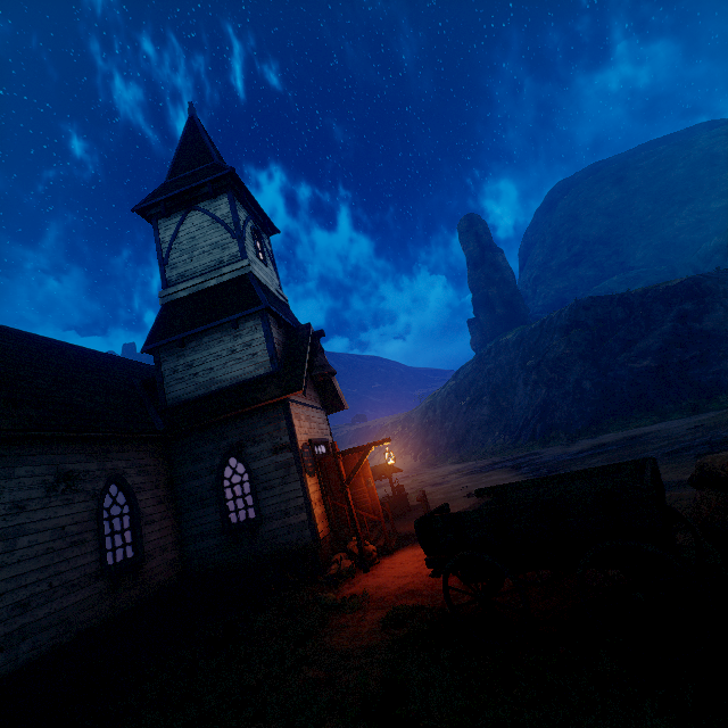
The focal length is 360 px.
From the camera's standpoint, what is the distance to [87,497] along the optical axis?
816 cm

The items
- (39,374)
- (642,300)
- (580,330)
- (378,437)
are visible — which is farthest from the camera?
(378,437)

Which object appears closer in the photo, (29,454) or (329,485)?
(29,454)

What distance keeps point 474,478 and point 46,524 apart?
18995 mm

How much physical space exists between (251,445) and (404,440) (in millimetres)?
45818

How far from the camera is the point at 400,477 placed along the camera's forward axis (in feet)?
119

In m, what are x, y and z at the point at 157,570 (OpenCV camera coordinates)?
(-5.31, 5.31, 9.37)

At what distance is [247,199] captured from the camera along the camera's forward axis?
14.4 meters

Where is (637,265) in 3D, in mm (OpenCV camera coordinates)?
(58716, -21118, 78125)

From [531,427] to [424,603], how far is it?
30.3 meters

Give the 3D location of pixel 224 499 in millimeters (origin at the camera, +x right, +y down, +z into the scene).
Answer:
(-4002, 3904, 10453)

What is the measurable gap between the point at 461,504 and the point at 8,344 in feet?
53.0

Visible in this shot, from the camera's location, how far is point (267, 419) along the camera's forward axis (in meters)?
10.7

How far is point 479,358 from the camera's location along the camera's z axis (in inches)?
2153

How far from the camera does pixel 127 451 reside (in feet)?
31.6

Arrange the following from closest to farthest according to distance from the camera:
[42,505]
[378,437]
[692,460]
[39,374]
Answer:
[42,505] → [39,374] → [692,460] → [378,437]

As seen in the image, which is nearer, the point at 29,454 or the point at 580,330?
the point at 29,454

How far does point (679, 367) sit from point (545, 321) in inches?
809

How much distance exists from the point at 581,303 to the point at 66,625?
4553 centimetres

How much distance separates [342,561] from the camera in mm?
9672

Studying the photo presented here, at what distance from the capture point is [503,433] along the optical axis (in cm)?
3878

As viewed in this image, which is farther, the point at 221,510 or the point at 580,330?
the point at 580,330

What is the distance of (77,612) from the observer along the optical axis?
724 centimetres
